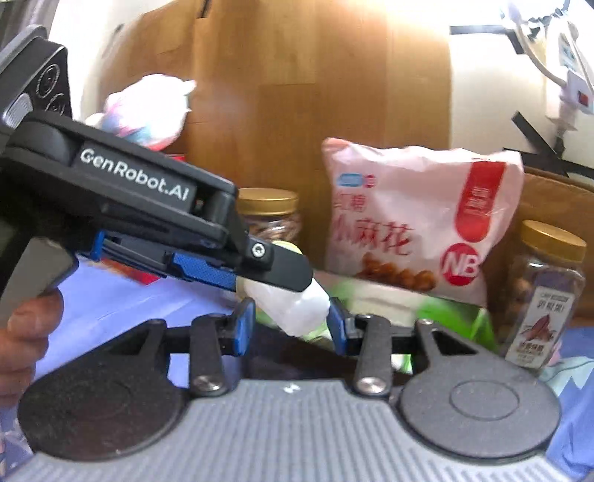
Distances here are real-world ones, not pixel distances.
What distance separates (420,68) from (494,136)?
123mm

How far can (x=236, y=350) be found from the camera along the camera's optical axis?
0.089 m

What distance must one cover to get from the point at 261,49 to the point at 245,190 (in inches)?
8.51

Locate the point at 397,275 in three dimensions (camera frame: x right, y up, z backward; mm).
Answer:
(111, -39, -262)

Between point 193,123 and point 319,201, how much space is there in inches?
10.12

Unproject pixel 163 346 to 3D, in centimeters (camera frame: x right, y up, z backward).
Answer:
(-3.9, -3.4, -7.5)

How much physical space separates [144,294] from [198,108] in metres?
0.310

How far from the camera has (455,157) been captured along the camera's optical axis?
0.786ft

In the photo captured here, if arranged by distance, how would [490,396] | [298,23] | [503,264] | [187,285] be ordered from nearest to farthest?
[490,396], [503,264], [298,23], [187,285]

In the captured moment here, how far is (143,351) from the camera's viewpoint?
0.215ft

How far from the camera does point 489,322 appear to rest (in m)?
0.183

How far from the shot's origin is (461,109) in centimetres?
26.0

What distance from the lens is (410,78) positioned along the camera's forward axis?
0.888 ft

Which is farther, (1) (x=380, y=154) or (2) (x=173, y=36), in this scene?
(2) (x=173, y=36)

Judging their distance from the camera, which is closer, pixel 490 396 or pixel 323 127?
pixel 490 396

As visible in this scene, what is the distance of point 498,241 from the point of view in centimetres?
22.1

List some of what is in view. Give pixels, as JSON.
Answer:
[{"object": "tin", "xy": [547, 296]}]

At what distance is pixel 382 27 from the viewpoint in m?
0.259
